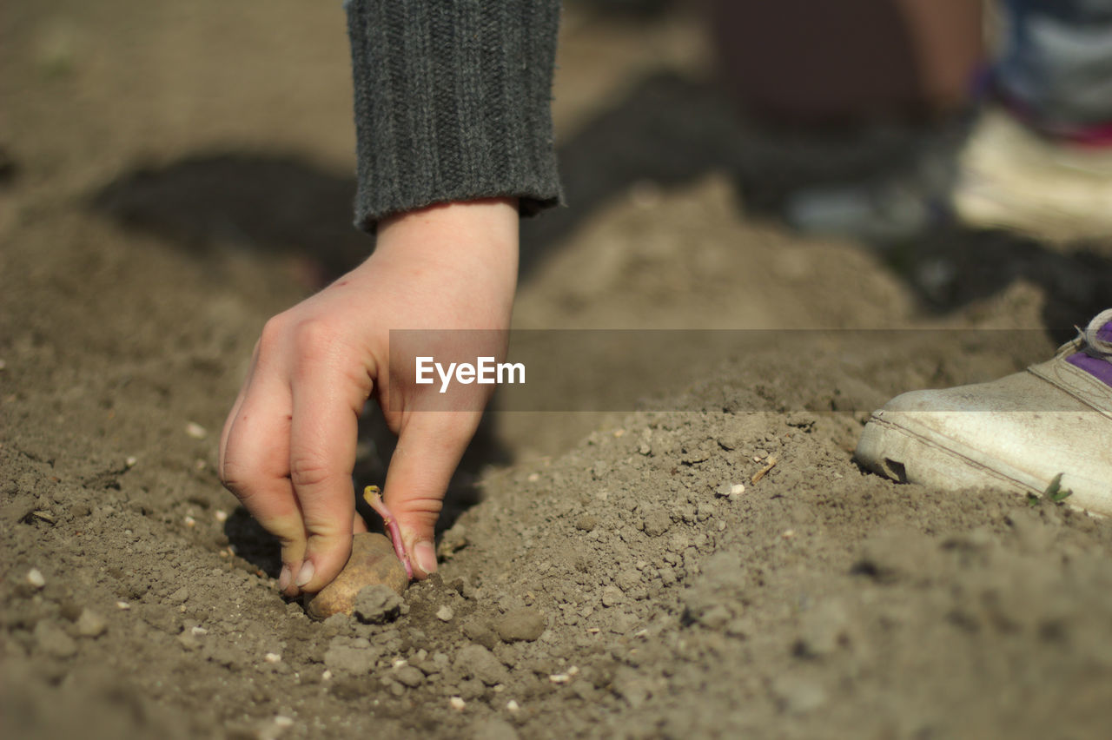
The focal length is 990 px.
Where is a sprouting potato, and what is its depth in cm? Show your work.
Location: (358, 577)
Edge pixels: (309, 616), (393, 549)
Size in pixels = √((393 − 309)² + (616 − 549)²) = 107 px
Physical size ≈ 3.8 cm
Depth = focal length × physical size / size in pixels = 990 × 3.8 / 107 = 35.2 cm
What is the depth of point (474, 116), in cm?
37.1
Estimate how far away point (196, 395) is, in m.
0.483
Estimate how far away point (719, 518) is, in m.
0.351
